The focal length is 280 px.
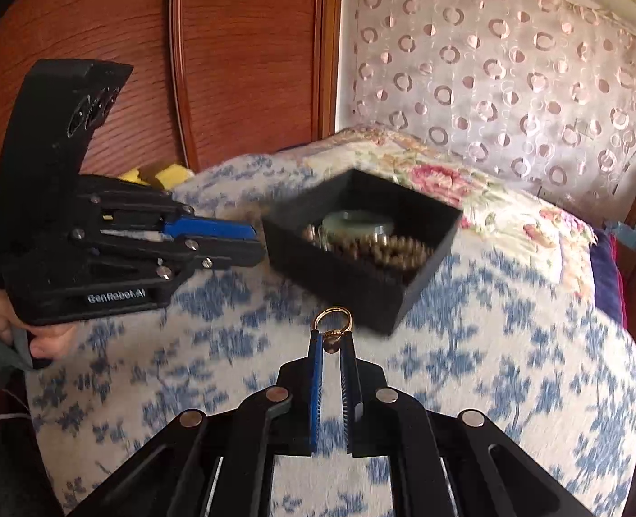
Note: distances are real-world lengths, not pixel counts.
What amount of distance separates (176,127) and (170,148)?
79 mm

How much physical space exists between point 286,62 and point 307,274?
1.153 meters

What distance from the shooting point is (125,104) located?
600 millimetres

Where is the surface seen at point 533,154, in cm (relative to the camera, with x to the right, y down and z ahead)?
(145.9, -73.8, 137.6)

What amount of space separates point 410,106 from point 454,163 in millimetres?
935

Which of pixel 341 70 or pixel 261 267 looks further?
pixel 341 70

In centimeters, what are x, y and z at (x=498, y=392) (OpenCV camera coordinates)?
(13.1, 9.7, 15.4)

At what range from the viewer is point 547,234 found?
784mm

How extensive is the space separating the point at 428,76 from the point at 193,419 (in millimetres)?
2183

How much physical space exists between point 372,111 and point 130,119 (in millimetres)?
1867

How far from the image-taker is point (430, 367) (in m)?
0.177

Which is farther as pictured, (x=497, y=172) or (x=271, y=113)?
(x=497, y=172)

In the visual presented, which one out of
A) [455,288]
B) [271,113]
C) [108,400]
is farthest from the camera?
[271,113]

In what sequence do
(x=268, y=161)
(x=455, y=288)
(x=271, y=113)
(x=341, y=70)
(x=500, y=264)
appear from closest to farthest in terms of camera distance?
(x=455, y=288)
(x=500, y=264)
(x=268, y=161)
(x=271, y=113)
(x=341, y=70)

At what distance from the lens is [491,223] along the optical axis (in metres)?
0.823

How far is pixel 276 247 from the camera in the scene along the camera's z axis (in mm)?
228

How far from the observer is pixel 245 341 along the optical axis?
19.7cm

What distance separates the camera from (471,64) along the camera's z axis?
1.316m

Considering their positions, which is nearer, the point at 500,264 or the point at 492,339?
the point at 492,339

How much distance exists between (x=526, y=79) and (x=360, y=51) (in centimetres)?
126.5

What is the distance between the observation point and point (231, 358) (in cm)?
18.6

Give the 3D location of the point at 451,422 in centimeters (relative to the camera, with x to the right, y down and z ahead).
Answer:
(4.0, 4.9, 6.5)

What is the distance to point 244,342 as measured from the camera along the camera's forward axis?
0.197 metres
